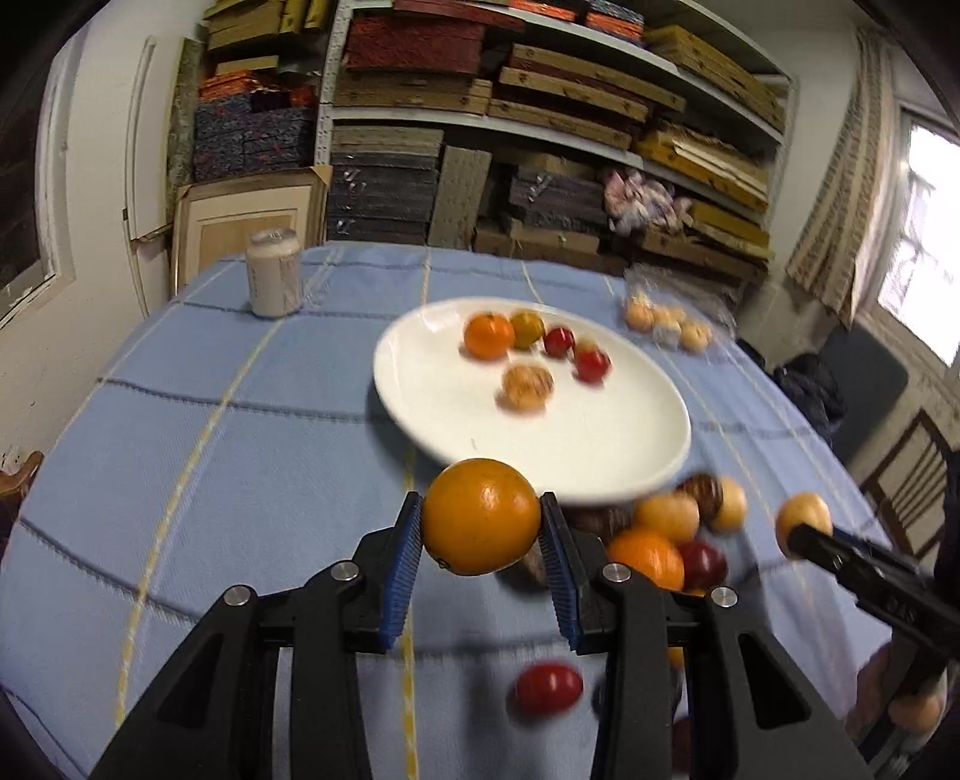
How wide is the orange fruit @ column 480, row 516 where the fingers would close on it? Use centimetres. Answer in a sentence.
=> The span of the orange fruit @ column 480, row 516 from edge to edge is 3.7 centimetres.
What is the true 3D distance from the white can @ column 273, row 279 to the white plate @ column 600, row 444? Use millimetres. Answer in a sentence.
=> Between the white can @ column 273, row 279 and the white plate @ column 600, row 444, the distance is 352 millimetres.
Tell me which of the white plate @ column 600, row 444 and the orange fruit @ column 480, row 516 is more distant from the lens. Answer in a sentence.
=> Comparing how far the white plate @ column 600, row 444 and the orange fruit @ column 480, row 516 are from the camera, the farther is the white plate.
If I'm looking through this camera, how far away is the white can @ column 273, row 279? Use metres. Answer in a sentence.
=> The distance from the camera to the white can @ column 273, row 279 is 0.325 metres.
